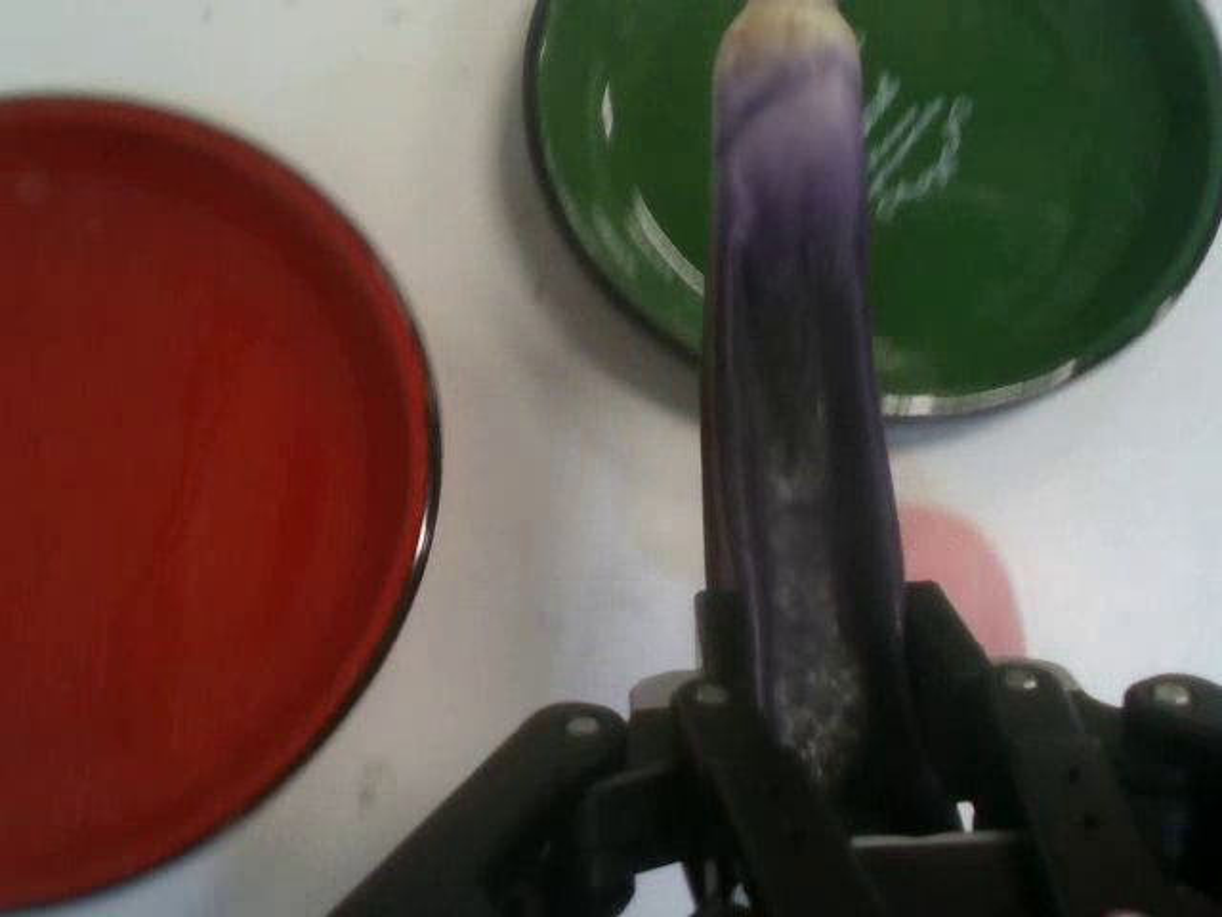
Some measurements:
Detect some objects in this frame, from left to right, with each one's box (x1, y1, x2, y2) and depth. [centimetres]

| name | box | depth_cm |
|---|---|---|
| red plate | [0, 99, 439, 909] | 35.7 |
| green plate | [525, 0, 1222, 415] | 39.1 |

